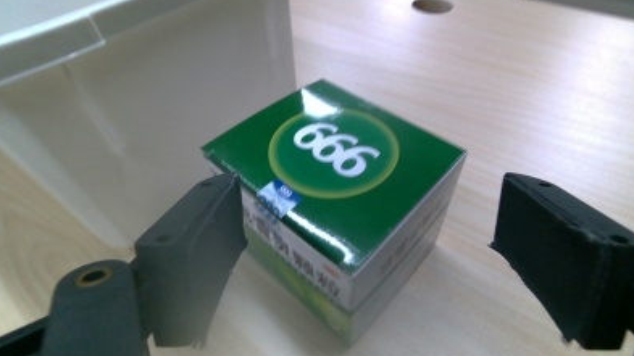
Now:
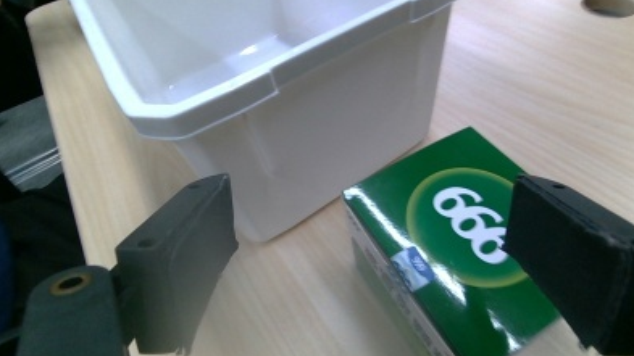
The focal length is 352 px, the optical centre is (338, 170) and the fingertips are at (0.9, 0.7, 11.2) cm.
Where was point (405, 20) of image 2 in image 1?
out of view
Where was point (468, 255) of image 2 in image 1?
[330, 174]
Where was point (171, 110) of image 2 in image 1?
out of view
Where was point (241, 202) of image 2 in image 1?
[87, 190]
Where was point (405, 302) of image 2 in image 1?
[281, 236]
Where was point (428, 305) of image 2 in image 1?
[298, 223]
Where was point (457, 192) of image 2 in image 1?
[316, 127]
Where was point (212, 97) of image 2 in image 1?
[11, 39]
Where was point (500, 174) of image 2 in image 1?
[356, 108]
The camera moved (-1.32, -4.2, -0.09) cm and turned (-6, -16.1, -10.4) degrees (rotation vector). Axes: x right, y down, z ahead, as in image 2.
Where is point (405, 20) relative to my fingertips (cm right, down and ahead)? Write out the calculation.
In image 1: out of view, so can't triangulate
Depth by eye ≈ 16.1 cm
Right of the camera = (x − centre x) × depth / focal length = (405 − 338) × 16.1 / 352 = 3.1 cm
Down from the camera = (y − centre y) × depth / focal length = (20 − 170) × 16.1 / 352 = -6.9 cm
Offset = (right, down, depth) − fingertips = (3.1, -6.9, 16.1) − (0.9, 0.7, 11.2) = (2.2, -7.6, 4.9) cm
Between the fingers? no
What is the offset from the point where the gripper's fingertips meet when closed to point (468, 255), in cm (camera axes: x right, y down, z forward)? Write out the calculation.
In image 1: (330, 174)
Lens distortion: small
With the camera's turn undone = (330, 174) rotated by (6, 16.1, 10.4) degrees = (434, 144)
Parallax in y = 144 − 255 = -111 px
Pixels from centre = 144 − 170 = -26 px
Depth = (focal length × move down − pixels from centre × move ahead) / parallax = (352 × (-4.2) − (-26) × (-0.09)) / (-111) = (-1478.4 − 2.34) / (-111) = -1480.74 / (-111) = 13.3 cm
Right of the camera = (x − centre x) × depth / focal length = (468 − 338) × 13.3 / 352 = 4.9 cm
Down from the camera = (y − centre y) × depth / focal length = (255 − 170) × 13.3 / 352 = 3.2 cm
Offset = (right, down, depth) − fingertips = (4.9, 3.2, 13.3) − (0.9, 0.7, 11.2) = (4.0, 2.5, 2.1) cm
Between the fingers? no
